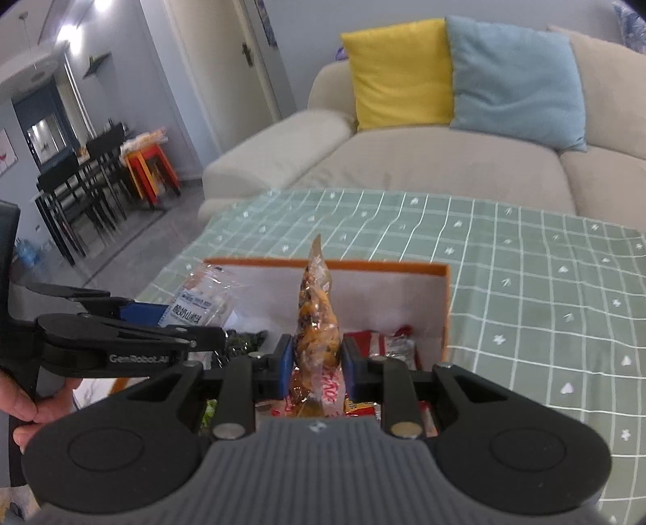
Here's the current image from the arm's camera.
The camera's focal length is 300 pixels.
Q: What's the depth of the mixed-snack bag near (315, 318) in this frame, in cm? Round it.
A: About 14 centimeters
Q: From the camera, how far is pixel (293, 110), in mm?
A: About 2571 millimeters
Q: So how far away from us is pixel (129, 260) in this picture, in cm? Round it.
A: About 171 centimeters
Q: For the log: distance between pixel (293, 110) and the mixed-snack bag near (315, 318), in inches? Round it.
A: About 114 inches
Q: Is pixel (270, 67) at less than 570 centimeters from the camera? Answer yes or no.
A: Yes
